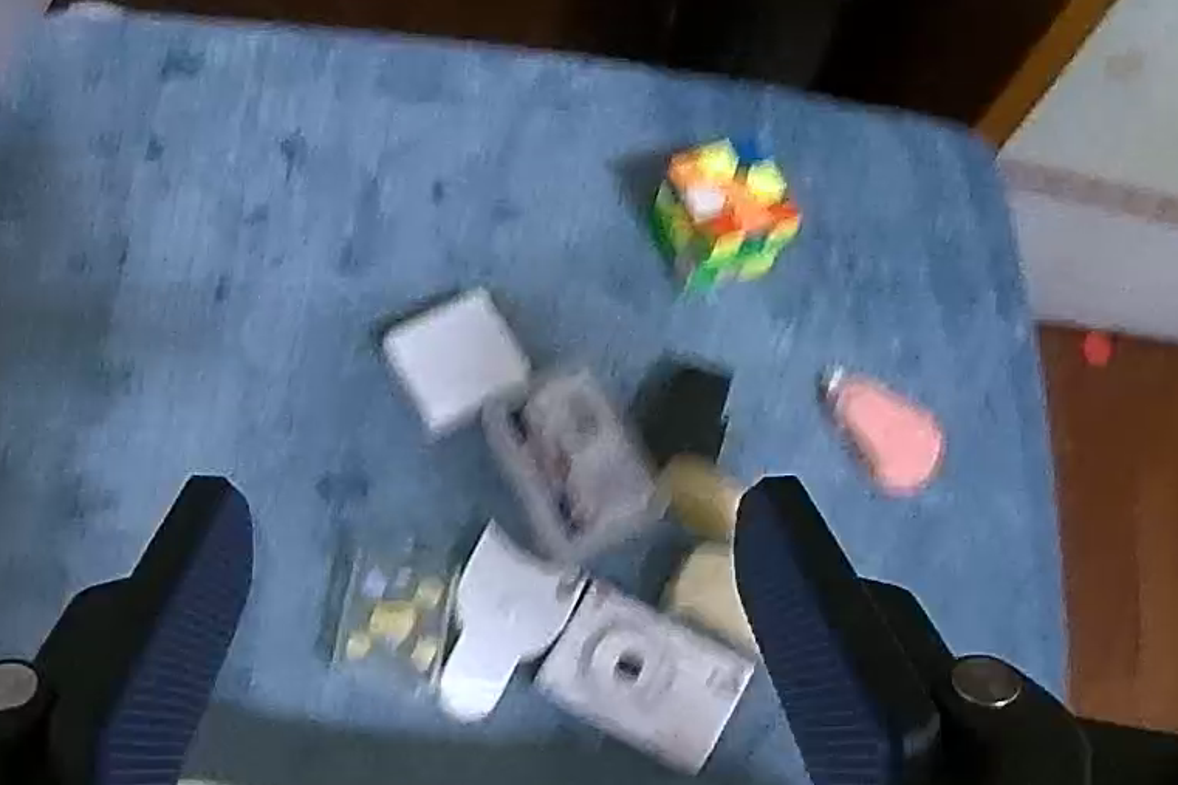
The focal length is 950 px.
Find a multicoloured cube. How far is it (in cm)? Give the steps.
Pixel: (726, 212)
Opposite edges: (695, 148), (750, 277)
Size in the image = sqrt((750 - 695)^2 + (277 - 148)^2) = 140 px
True size ≈ 7.6 cm
Depth = focal length * true size / size in the image = 950 * 7.6 / 140 = 51.6 cm
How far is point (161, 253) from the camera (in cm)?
49.9
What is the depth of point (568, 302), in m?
0.504
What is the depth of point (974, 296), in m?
0.520
